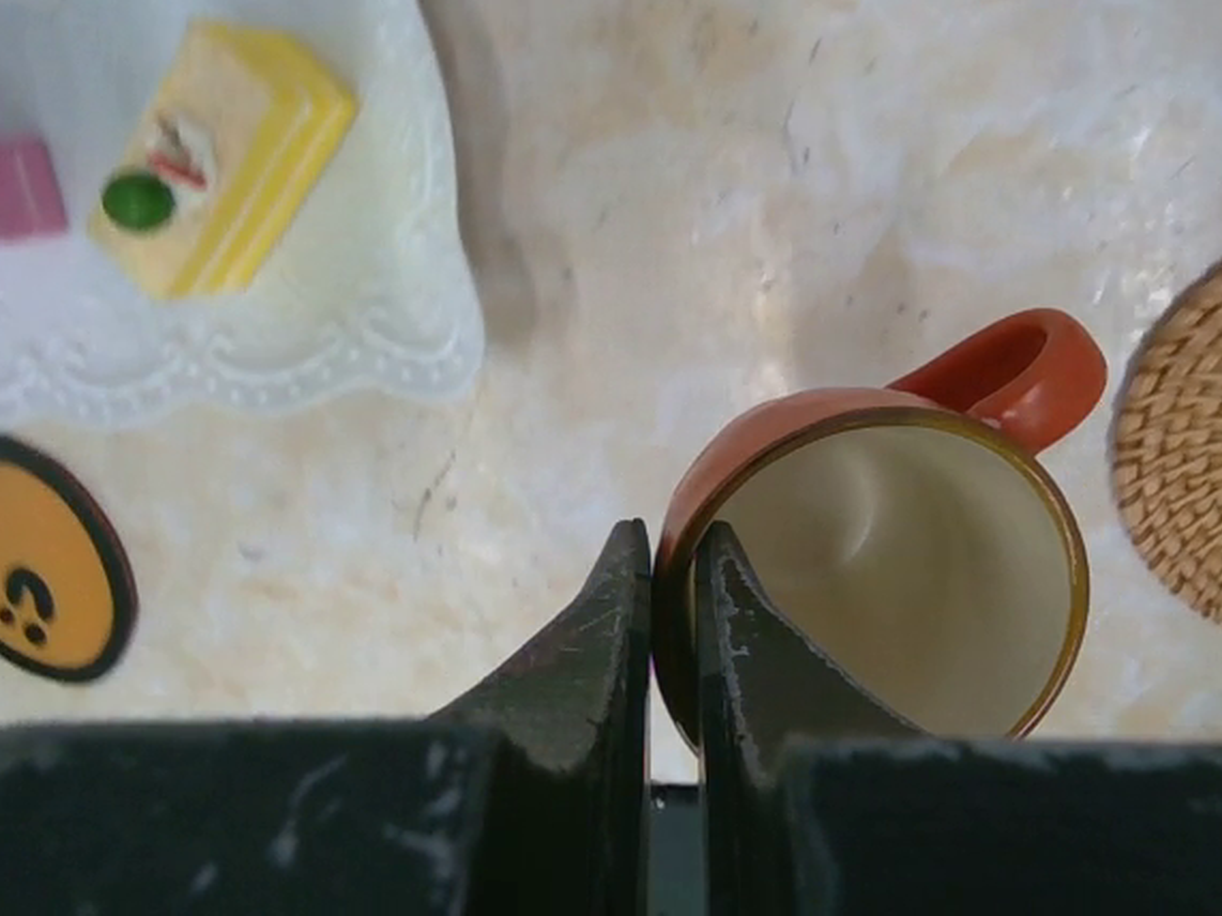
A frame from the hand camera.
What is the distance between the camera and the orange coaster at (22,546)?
0.309 m
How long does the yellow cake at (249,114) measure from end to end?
0.072 m
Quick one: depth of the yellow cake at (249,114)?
0.206 m
